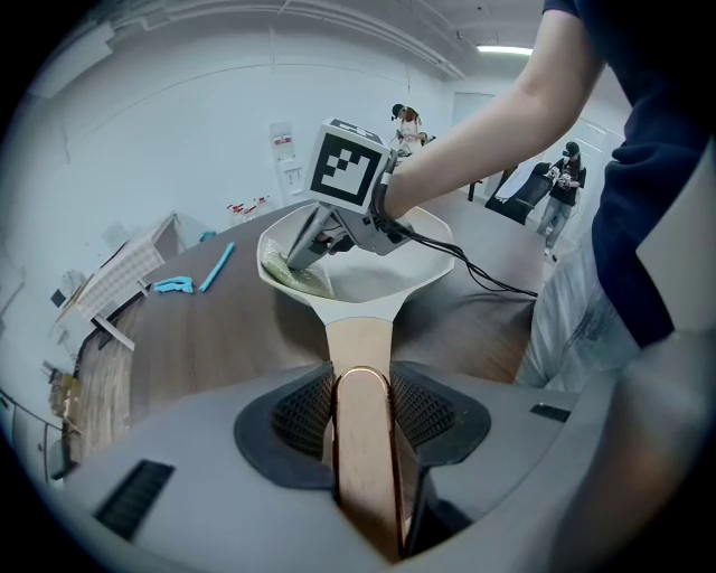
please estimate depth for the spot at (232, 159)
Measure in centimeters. about 147.5 cm
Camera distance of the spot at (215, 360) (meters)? about 0.192 m
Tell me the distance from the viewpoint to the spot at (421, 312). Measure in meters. about 0.244 m
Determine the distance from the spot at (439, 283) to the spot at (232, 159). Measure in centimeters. about 253.4 cm
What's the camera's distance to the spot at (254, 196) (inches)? about 72.8 in
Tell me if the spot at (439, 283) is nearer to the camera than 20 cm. no
